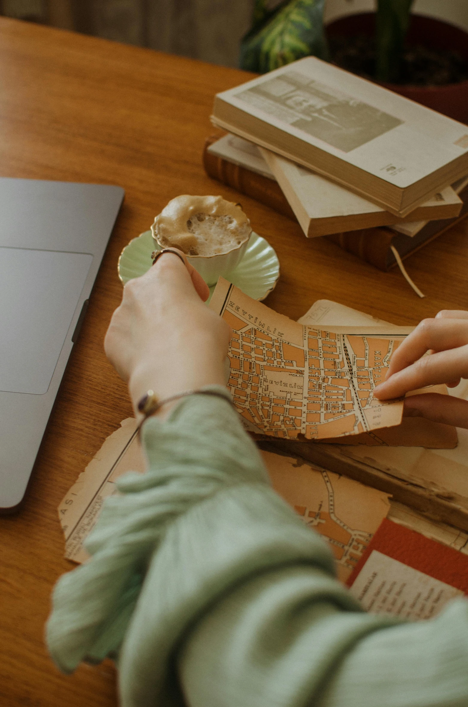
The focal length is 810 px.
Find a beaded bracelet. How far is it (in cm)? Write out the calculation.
Pixel: (157, 404)
Endpoints: (137, 406), (225, 394)
Apparent span = √((225 − 137)² + (406 − 394)²) = 89 px
Actual span ≈ 5.3 cm
Depth = focal length × actual span ÷ apparent span = 810 × 5.3 ÷ 89 = 48.2 cm
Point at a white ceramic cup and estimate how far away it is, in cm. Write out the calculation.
Pixel: (212, 261)
Endpoints: (155, 248), (237, 264)
Apparent span = √((237 − 155)² + (264 − 248)²) = 84 px
Actual span ≈ 6.5 cm
Depth = focal length × actual span ÷ apparent span = 810 × 6.5 ÷ 84 = 62.7 cm
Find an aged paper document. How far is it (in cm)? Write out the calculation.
Pixel: (287, 477)
Endpoints: (75, 486), (386, 511)
Apparent span = √((386 − 75)² + (511 − 486)²) = 312 px
Actual span ≈ 20.4 cm
Depth = focal length × actual span ÷ apparent span = 810 × 20.4 ÷ 312 = 53.0 cm
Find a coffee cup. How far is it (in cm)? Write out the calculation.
Pixel: (204, 233)
Endpoints: (160, 213), (244, 252)
Apparent span = √((244 − 160)² + (252 − 213)²) = 93 px
Actual span ≈ 7.4 cm
Depth = focal length × actual span ÷ apparent span = 810 × 7.4 ÷ 93 = 64.5 cm
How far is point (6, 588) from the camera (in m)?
0.494
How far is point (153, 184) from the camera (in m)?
0.778
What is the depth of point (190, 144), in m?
0.831
